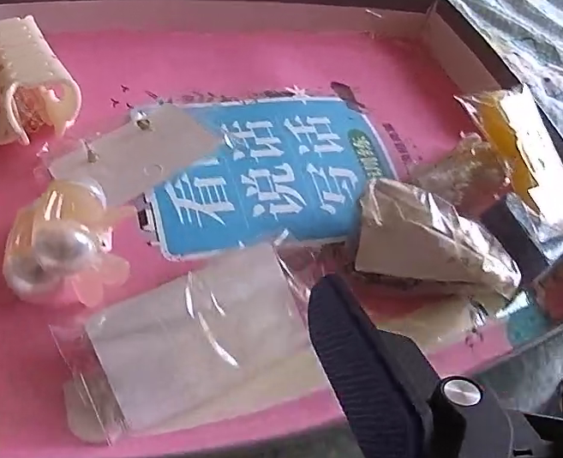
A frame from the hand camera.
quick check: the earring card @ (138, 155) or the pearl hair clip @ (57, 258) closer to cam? The pearl hair clip
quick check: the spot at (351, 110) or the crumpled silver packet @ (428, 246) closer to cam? The crumpled silver packet @ (428, 246)
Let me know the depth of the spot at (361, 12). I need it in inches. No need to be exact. 12 inches
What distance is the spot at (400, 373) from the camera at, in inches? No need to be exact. 3 inches
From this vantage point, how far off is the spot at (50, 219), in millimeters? 143 millimeters
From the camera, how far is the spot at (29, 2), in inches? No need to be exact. 9 inches
